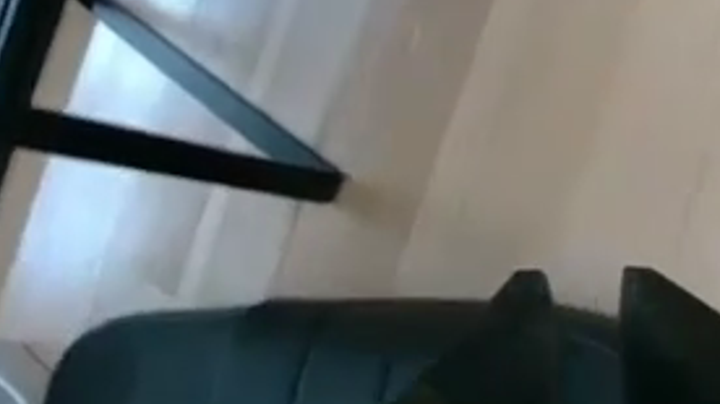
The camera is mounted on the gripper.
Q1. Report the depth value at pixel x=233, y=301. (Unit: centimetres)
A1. 29.8 cm.

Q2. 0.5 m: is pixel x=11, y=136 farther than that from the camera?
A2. Nope.

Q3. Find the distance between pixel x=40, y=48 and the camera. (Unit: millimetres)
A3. 404 mm.

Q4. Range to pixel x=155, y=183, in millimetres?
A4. 339 mm.

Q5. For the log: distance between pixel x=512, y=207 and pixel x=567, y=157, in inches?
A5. 0.8 in.

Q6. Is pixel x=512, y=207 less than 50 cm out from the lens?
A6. Yep.

